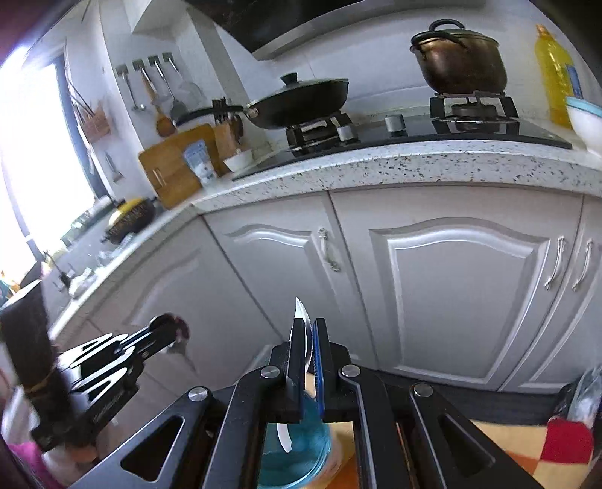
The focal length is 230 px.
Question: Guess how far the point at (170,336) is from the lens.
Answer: It's about 174mm away.

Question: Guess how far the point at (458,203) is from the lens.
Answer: It's about 267mm away.

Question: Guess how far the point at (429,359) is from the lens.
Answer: It's about 542mm away.

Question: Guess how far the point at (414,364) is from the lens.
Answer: It's about 598mm away.

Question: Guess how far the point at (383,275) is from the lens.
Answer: It's about 443mm away.

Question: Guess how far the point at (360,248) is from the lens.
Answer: It's about 430mm away.

